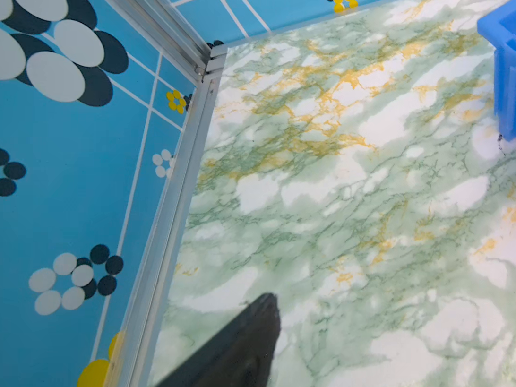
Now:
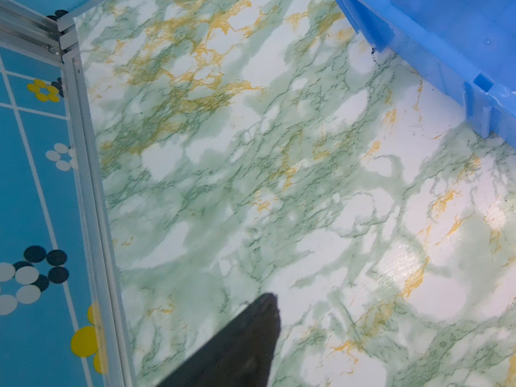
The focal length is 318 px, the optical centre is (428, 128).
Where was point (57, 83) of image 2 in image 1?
[187, 98]
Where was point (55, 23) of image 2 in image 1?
[210, 50]
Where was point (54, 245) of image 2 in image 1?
[118, 250]
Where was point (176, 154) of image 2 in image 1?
[271, 191]
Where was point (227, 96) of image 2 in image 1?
[338, 145]
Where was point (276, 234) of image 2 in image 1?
[351, 319]
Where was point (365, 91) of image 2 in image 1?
[485, 178]
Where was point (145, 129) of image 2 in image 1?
[250, 157]
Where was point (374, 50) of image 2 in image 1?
[502, 138]
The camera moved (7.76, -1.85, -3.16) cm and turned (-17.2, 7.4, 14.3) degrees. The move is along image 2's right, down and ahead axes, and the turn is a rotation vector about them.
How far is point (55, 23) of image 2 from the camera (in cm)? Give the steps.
In image 1: (210, 50)
Lens distortion: small, but non-square pixels can throw off triangulation
Depth: about 41.0 cm
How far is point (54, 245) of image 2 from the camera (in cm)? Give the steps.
In image 1: (118, 250)
Lens distortion: small, but non-square pixels can throw off triangulation
Depth: about 33.5 cm
